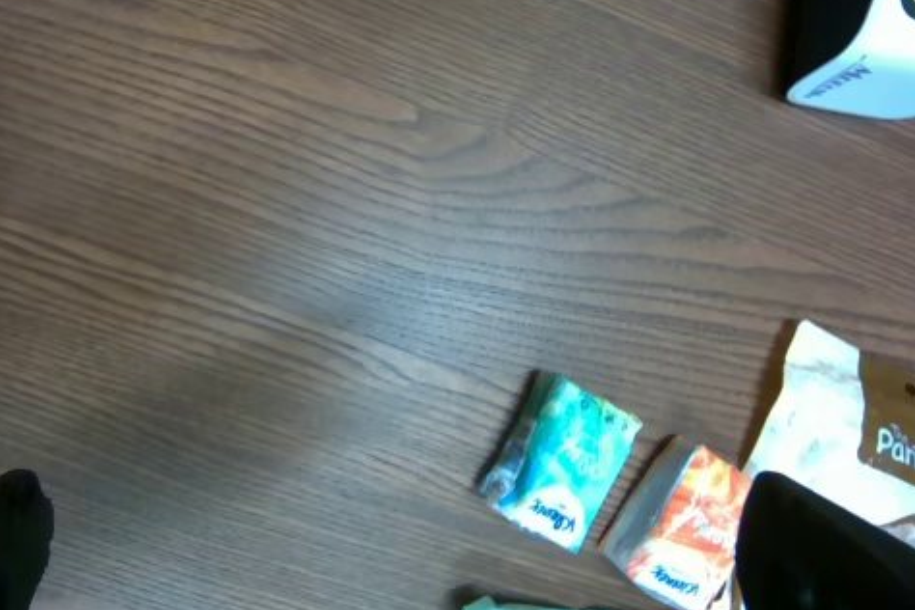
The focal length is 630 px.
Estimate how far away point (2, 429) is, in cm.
29.5
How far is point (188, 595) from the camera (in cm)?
30.4
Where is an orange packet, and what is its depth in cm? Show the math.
Position in the image: (668, 541)
Endpoints: (644, 590), (728, 463)
Apparent span = sqrt((728 - 644)^2 + (590 - 463)^2) = 152 px
Physical span: about 7.6 cm
Distance = focal length * physical span / apparent span = 630 * 7.6 / 152 = 31.5 cm
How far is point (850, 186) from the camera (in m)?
0.360
